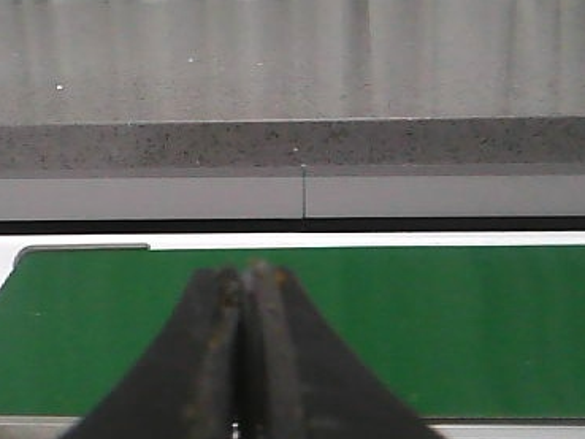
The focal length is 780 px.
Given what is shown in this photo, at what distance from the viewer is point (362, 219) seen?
2.100ft

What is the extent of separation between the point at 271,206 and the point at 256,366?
53.1 cm

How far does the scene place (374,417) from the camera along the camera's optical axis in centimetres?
7.9

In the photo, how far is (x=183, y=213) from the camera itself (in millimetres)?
636

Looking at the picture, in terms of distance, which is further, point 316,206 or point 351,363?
point 316,206

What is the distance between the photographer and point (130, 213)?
636 mm

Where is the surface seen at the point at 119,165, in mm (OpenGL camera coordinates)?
(-137, 42, -607)

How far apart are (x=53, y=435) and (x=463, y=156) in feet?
1.283

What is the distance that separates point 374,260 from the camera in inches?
17.39

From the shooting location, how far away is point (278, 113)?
23.82 inches

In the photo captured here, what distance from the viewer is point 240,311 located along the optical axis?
11.3cm

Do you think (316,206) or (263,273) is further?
(316,206)

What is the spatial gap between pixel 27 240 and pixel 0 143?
0.268ft

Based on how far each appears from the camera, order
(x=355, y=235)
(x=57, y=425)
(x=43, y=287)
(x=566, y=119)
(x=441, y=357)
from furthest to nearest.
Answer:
(x=355, y=235) > (x=566, y=119) > (x=43, y=287) > (x=441, y=357) > (x=57, y=425)

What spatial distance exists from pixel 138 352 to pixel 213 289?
26.1 centimetres

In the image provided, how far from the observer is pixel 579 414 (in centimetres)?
32.2

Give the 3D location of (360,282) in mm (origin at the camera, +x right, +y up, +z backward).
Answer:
(36, -33, -420)

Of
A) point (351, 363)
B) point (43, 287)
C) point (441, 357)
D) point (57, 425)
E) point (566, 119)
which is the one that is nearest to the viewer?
point (351, 363)

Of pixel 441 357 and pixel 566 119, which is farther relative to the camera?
pixel 566 119

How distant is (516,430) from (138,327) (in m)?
0.174

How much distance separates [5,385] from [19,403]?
0.016 metres

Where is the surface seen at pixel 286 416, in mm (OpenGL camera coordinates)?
(-1, -20, -82)

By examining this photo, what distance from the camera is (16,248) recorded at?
0.610m
